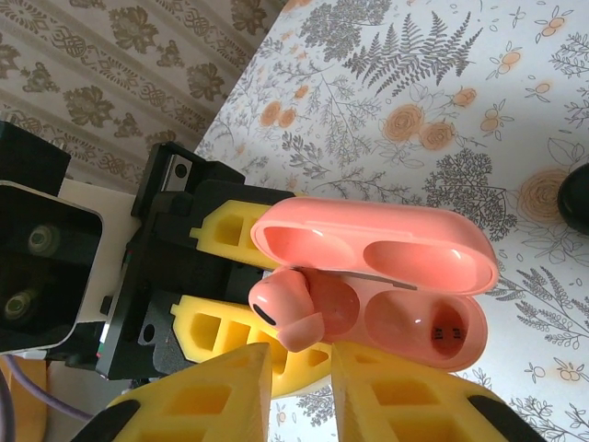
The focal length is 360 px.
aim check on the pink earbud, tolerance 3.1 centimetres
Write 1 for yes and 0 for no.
1
